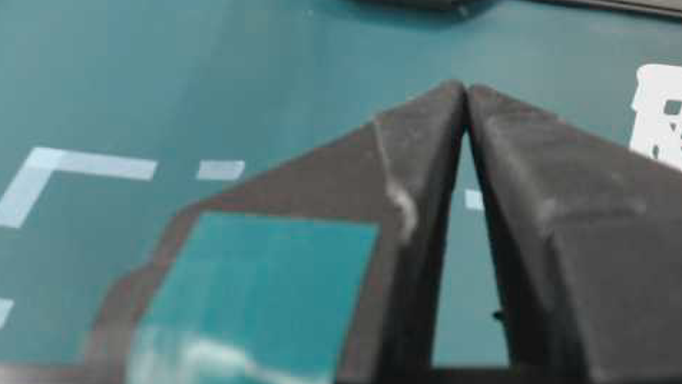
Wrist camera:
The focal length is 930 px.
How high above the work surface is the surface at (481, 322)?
It's 0 mm up.

